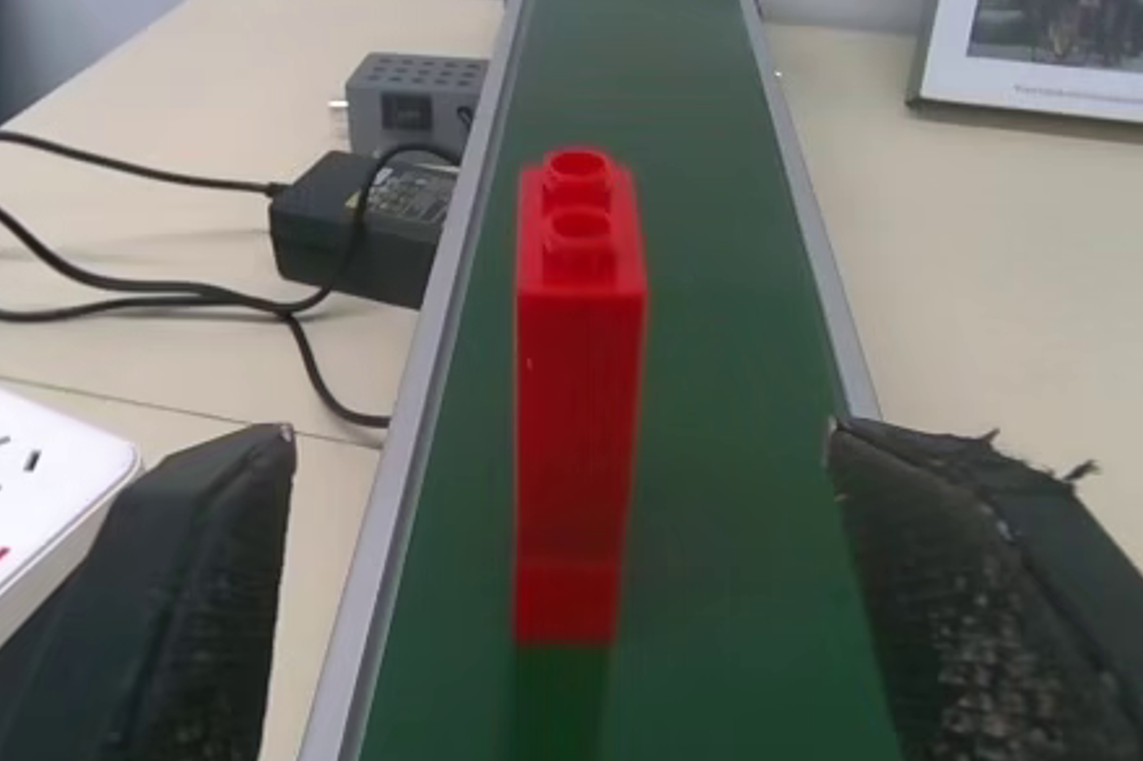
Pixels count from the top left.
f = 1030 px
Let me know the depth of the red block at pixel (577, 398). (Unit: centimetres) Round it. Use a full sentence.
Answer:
From the viewpoint of this photo, the red block at pixel (577, 398) is 13 centimetres away.
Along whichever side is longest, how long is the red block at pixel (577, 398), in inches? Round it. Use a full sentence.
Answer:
The longest measurement of the red block at pixel (577, 398) is around 3 inches.
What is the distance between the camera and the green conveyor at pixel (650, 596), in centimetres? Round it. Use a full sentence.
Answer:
In this image, the depth of the green conveyor at pixel (650, 596) is roughly 17 centimetres.
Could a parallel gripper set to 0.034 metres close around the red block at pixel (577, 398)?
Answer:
Yes.
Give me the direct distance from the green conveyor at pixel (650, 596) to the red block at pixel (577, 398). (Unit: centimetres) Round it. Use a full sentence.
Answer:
Between the green conveyor at pixel (650, 596) and the red block at pixel (577, 398), the distance is 5 centimetres.
